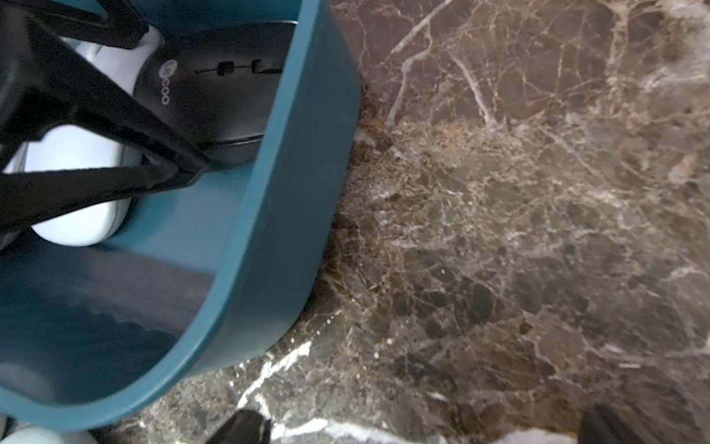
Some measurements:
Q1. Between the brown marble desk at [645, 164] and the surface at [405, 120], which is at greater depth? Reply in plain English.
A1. Of the brown marble desk at [645, 164] and the surface at [405, 120], the one farther from the camera is the surface at [405, 120].

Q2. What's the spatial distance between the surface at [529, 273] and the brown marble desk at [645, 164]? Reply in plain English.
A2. Measured in 3D, the distance from the surface at [529, 273] to the brown marble desk at [645, 164] is 2.2 inches.

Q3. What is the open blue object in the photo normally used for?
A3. It is normally used for holding and storing items.

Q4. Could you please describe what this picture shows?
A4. The picture shows a black gripper reaching into a blue container that holds smooth black and white objects, set on a brown marbled surface with pale veins.

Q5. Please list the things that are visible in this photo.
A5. Blue bin, black and white objects, black gripper, marbled surface.

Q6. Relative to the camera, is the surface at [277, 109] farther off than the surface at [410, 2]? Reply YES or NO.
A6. NO.

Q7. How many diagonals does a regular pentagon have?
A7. A regular pentagon has five diagonals.

